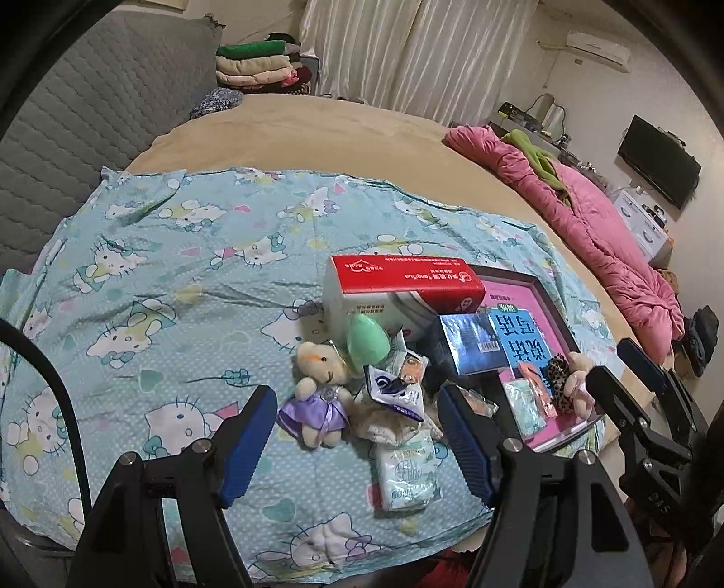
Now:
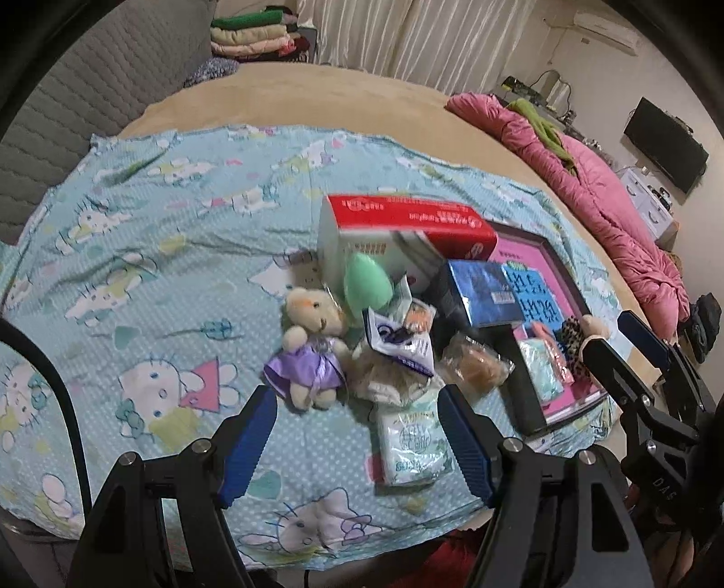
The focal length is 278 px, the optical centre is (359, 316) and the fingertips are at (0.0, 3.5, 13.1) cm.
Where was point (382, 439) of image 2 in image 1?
[380, 472]
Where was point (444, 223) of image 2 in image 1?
[436, 280]
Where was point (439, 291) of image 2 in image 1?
[431, 341]
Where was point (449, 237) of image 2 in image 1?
[441, 294]
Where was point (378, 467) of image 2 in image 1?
[377, 495]
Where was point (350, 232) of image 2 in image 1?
[353, 296]
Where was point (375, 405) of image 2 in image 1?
[374, 444]
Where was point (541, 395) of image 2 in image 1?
[523, 430]
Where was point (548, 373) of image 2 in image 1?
[531, 410]
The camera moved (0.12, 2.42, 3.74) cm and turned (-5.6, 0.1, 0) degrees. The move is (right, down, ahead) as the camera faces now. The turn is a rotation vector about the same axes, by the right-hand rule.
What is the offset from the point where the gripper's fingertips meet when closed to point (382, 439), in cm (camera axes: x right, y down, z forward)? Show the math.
Same point in image 1: (380, 472)
Lens distortion: too large to triangulate
Depth ≈ 19.6 cm
Right of the camera ≈ 1.7 cm
Down from the camera ≈ 9.3 cm
Offset = (right, down, depth) - fingertips = (1.7, 9.3, 19.6) - (0.0, 3.5, 13.1) = (1.7, 5.8, 6.5) cm
Between the fingers? no
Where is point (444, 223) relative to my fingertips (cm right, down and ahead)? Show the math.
Same point in image 1: (436, 280)
Lens distortion: too large to triangulate
Depth ≈ 25.5 cm
Right of the camera ≈ 8.4 cm
Down from the camera ≈ -9.2 cm
Offset = (right, down, depth) - fingertips = (8.4, -9.2, 25.5) - (0.0, 3.5, 13.1) = (8.4, -12.7, 12.4) cm
Between the fingers? no
